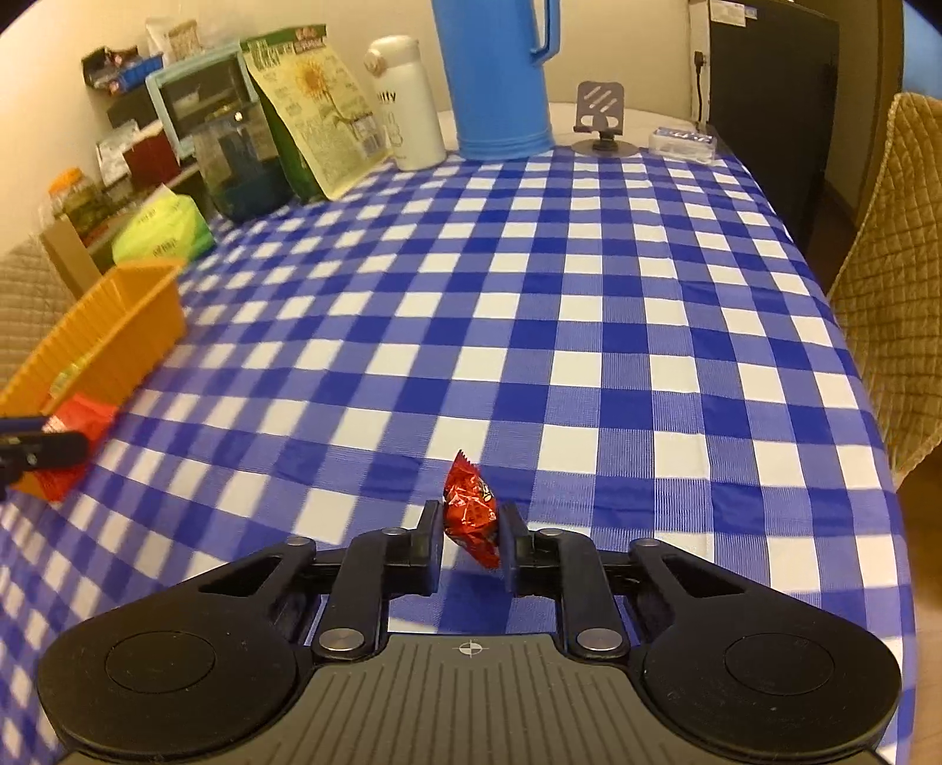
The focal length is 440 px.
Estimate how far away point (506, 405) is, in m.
0.235
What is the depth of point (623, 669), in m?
0.052
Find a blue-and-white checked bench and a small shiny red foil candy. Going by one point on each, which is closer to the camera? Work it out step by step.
Blue-and-white checked bench: pixel (589, 329), depth ≈ 26.2 cm
Small shiny red foil candy: pixel (469, 514), depth ≈ 13.7 cm
Comparison: 13.7 < 26.2
Answer: small shiny red foil candy
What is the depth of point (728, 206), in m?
0.348
